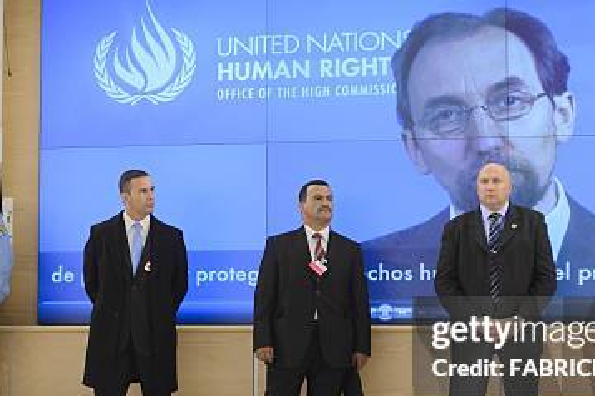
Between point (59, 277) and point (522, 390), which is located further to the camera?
point (59, 277)

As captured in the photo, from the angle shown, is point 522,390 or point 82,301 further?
point 82,301

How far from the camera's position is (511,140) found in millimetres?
7473

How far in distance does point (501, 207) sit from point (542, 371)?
840mm

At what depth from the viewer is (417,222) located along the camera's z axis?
756 centimetres

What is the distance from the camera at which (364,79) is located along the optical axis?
25.3ft

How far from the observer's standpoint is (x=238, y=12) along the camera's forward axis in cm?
791

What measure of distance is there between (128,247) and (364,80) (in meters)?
1.54

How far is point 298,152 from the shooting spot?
7.73m

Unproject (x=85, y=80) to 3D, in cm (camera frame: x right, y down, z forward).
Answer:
(-117, -65, 803)

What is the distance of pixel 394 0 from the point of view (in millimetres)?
7720

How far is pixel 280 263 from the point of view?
7094 mm

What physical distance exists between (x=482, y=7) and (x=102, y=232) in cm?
231

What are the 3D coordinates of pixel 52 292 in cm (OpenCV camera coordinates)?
(-135, 52, 793)

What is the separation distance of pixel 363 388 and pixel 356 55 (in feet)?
5.83

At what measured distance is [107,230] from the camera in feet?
24.2

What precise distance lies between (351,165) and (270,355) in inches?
48.5

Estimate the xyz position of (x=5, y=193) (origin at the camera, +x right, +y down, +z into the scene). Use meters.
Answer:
(-1.62, -0.02, 8.06)

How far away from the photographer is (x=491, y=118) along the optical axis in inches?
296

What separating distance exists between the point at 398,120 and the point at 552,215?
37.7 inches
